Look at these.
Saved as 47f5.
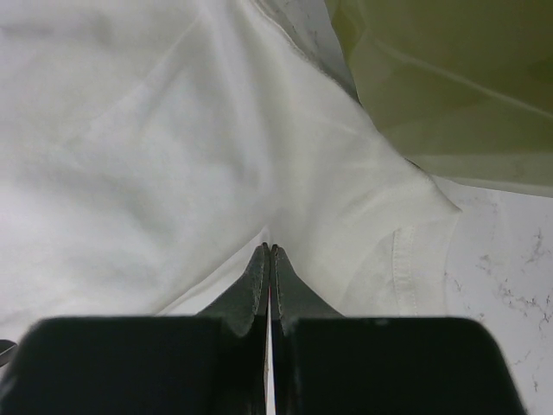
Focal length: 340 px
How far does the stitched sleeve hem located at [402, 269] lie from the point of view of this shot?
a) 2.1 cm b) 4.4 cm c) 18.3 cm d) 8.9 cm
c)
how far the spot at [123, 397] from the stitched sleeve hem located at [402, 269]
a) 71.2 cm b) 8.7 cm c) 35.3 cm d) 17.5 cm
d)
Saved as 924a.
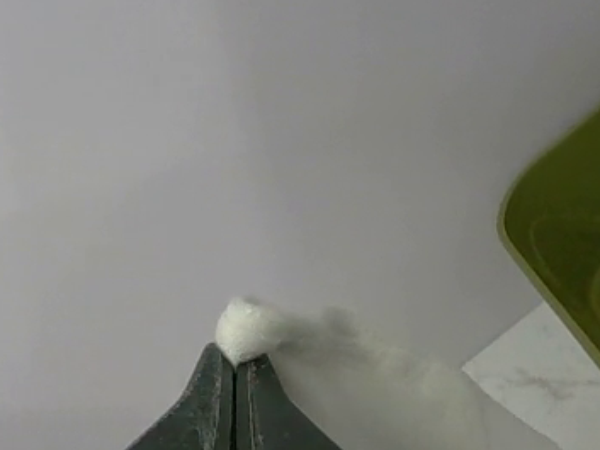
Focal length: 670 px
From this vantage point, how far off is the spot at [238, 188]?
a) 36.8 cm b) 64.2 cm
b)
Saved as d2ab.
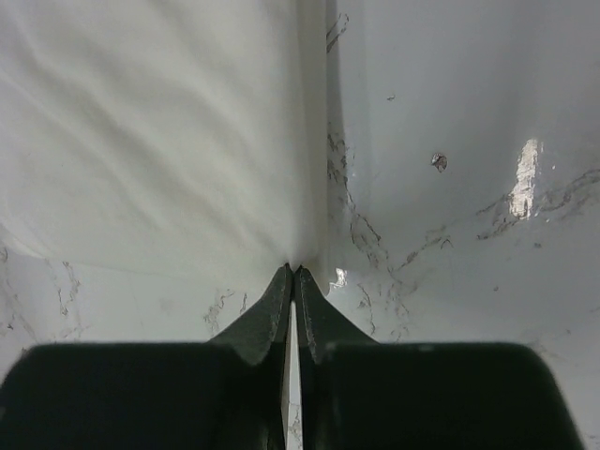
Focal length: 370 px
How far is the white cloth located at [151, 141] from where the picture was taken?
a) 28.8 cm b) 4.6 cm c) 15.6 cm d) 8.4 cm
c)
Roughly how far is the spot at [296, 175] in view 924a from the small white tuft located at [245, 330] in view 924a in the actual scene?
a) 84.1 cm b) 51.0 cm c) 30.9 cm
b)
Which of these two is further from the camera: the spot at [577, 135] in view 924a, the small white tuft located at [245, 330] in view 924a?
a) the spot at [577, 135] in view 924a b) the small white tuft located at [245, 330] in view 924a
a)
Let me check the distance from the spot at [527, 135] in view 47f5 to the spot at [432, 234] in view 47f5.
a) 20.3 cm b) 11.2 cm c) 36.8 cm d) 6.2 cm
b)
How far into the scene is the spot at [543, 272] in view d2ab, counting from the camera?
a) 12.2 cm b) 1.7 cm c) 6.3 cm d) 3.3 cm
a)
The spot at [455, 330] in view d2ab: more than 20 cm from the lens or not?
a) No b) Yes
a)
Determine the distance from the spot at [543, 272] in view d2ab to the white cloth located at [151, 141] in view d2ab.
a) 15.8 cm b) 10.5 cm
a)
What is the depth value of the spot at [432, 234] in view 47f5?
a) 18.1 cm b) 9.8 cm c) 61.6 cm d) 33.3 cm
a)
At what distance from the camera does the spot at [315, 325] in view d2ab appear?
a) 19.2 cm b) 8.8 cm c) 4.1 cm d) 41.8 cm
b)
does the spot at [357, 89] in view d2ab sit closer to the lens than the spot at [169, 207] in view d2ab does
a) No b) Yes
b)
